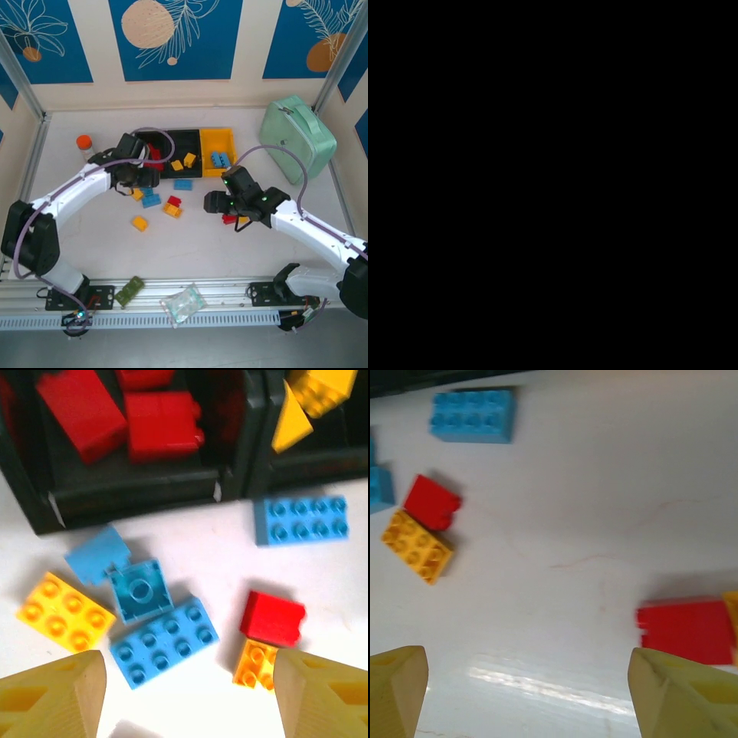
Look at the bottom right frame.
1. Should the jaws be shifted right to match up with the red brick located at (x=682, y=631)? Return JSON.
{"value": true}
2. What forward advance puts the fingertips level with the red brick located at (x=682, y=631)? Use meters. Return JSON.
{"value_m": 0.051}
